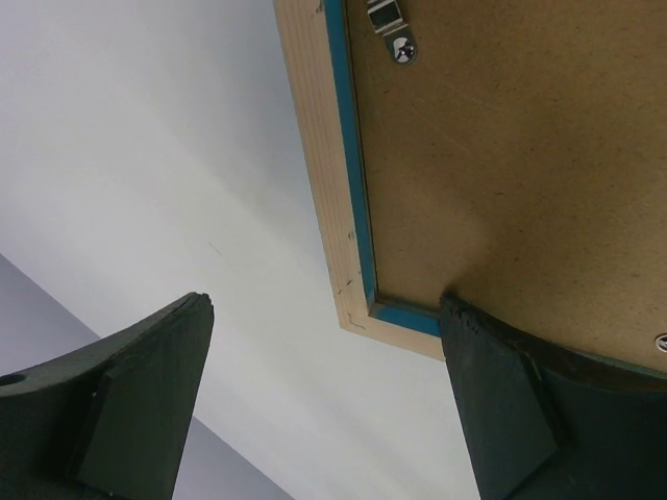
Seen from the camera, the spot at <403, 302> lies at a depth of sixteen centimetres.
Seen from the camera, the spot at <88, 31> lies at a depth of sixteen centimetres.
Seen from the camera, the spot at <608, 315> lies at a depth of twelve centimetres.
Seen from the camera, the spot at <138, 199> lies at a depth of twenty-three centimetres.
